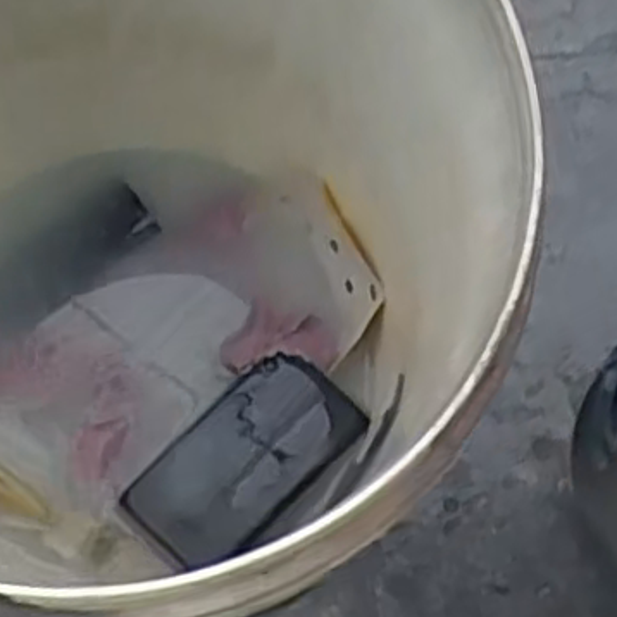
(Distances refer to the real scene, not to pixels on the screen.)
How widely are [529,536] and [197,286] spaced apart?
0.264 meters

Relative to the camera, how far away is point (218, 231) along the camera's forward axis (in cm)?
65.3

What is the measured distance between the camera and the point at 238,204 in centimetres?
65.8

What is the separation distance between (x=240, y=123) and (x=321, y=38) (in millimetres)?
184

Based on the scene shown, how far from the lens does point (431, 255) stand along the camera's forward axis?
50.7cm

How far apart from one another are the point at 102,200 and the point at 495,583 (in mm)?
338

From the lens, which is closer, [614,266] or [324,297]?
[324,297]

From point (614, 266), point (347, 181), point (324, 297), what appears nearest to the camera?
point (347, 181)

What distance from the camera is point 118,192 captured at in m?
0.655

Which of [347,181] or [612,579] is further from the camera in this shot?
[612,579]

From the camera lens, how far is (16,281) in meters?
0.649

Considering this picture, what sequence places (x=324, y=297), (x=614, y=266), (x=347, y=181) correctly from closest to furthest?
(x=347, y=181) < (x=324, y=297) < (x=614, y=266)

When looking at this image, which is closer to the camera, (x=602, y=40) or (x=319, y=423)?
(x=319, y=423)

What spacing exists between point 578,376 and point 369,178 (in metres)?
0.251

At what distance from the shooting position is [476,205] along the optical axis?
1.445 feet

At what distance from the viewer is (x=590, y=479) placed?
0.542 meters

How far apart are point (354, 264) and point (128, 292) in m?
0.131

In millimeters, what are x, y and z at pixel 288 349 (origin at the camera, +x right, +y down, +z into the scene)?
(-12, 23, 632)

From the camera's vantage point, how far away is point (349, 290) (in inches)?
25.36

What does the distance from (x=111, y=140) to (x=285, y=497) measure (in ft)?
0.745

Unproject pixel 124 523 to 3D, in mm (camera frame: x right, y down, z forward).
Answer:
(-99, 116, 586)

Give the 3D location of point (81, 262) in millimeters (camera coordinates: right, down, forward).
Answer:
(-137, -28, 665)

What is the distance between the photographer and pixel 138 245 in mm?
660
